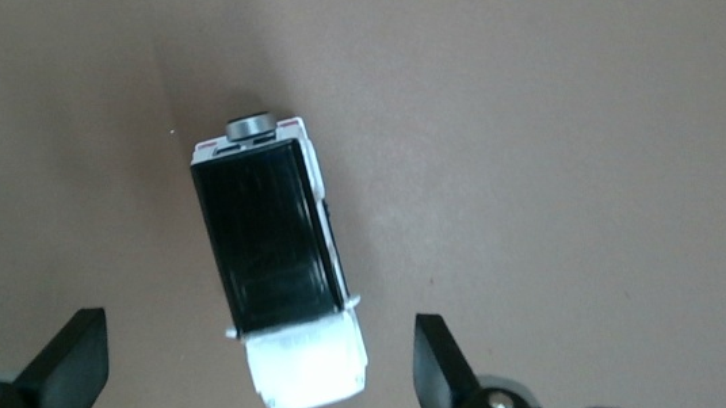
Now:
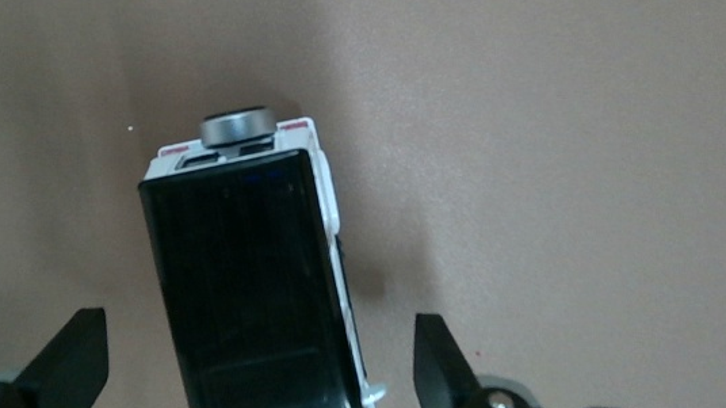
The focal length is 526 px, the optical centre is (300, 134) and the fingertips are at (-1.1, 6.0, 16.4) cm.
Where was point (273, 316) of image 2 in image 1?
[281, 248]
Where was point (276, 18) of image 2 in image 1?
[273, 47]
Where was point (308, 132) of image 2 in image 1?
[298, 127]
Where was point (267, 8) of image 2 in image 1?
[266, 40]
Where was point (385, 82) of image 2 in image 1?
[353, 88]
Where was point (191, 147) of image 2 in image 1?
[219, 141]
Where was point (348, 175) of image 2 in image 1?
[330, 157]
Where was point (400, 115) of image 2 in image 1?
[365, 112]
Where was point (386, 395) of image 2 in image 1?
[361, 300]
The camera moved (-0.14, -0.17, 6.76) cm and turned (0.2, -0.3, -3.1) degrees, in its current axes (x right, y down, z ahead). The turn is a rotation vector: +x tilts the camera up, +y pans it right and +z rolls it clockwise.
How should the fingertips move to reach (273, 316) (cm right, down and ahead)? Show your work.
In image 1: (281, 248)
Lens distortion: small
Without the rotation = (281, 248) rotated by (-0.2, 0.3, 3.1) degrees = (278, 249)
Disparity in y = 249 − 316 = -67 px
Pixels from centre = 249 − 134 = 115 px
Depth = (focal length × move down − pixels from centre × move ahead) ÷ disparity = (526 × (-0.17) − 115 × 6.76) ÷ (-67) = (-89.42 − 777.4) ÷ (-67) = -866.82 ÷ (-67) = 12.9 cm
Right of the camera = (x − centre x) × depth ÷ focal length = (273 − 300) × 12.9 ÷ 526 = -0.7 cm
Down from the camera = (y − centre y) × depth ÷ focal length = (316 − 134) × 12.9 ÷ 526 = 4.5 cm
Offset = (right, down, depth) − fingertips = (-0.7, 4.5, 12.9) − (-1.1, 6.0, 16.4) = (0.4, -1.5, -3.5) cm
Between the fingers? no
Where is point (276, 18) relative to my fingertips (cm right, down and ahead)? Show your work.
In image 1: (273, 47)
Lens distortion: small
Without the rotation = (273, 47) rotated by (-0.2, 0.3, 3.1) degrees = (280, 48)
Disparity in y = 48 − 18 = 30 px
Pixels from centre = 48 − 134 = -86 px
Depth = (focal length × move down − pixels from centre × move ahead) ÷ disparity = (526 × (-0.17) − (-86) × 6.76) ÷ 30 = (-89.42 − (-581.36)) ÷ 30 = 491.94 ÷ 30 = 16.4 cm
Right of the camera = (x − centre x) × depth ÷ focal length = (276 − 300) × 16.4 ÷ 526 = -0.7 cm
Down from the camera = (y − centre y) × depth ÷ focal length = (18 − 134) × 16.4 ÷ 526 = -3.6 cm
Offset = (right, down, depth) − fingertips = (-0.7, -3.6, 16.4) − (-1.1, 6.0, 16.4) = (0.4, -9.6, 0.0) cm
Between the fingers? no
